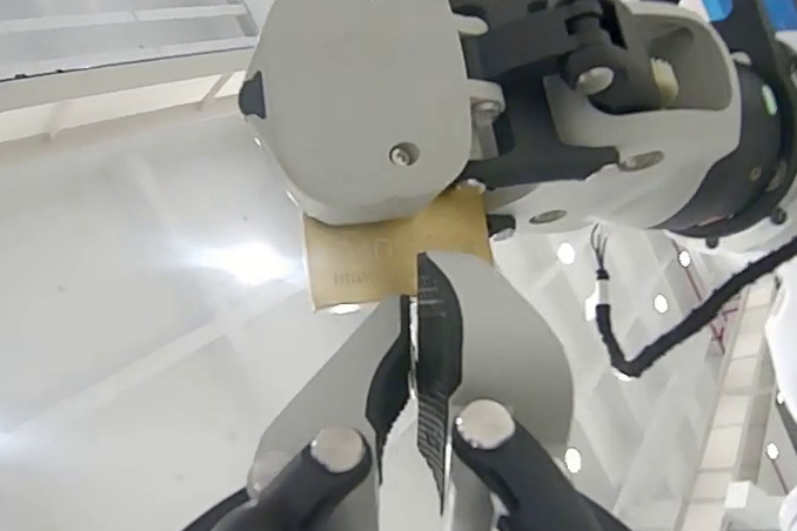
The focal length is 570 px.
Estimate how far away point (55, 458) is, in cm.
306.6
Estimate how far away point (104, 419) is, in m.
3.257
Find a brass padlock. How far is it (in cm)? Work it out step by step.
Position in the image: (392, 259)
Opposite edges: (307, 265), (487, 232)
Size in the image = √((487 − 307)² + (265 − 232)²) = 183 px
Physical size ≈ 4.2 cm
Distance = focal length × physical size / size in the image = 570 × 4.2 / 183 = 13.1 cm
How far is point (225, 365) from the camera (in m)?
3.740
